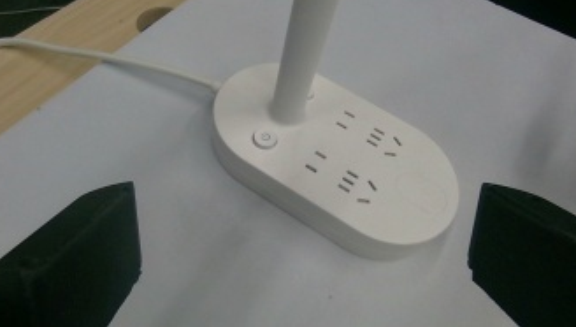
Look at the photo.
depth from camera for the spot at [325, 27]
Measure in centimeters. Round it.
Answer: Somewhere near 20 cm.
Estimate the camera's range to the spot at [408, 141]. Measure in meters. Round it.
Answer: 0.27 m, roughly.
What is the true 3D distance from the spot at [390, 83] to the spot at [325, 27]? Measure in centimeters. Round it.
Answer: About 16 cm apart.
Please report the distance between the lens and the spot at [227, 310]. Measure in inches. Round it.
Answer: It's roughly 9 in from the lens.
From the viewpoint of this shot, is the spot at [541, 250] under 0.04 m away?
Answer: no
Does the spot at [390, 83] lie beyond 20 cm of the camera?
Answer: yes
